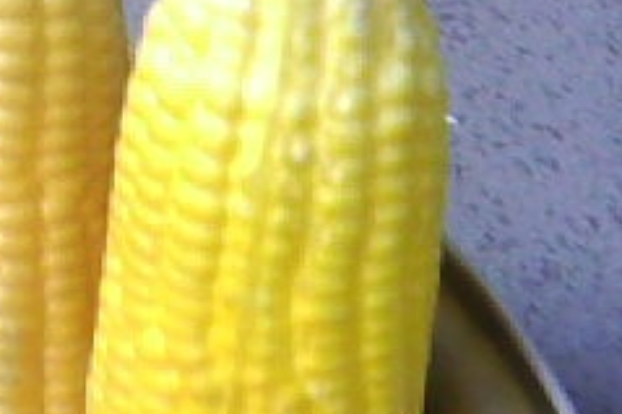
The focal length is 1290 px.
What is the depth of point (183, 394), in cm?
17.2
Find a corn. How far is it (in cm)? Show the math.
Location: (266, 318)
Endpoints: (103, 288), (431, 329)
Apparent size = √((431 − 103)² + (329 − 288)²) = 331 px
Actual size ≈ 4.5 cm
Distance = focal length × actual size / apparent size = 1290 × 4.5 / 331 = 17.5 cm
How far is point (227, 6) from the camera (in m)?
0.15
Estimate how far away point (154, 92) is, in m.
0.16
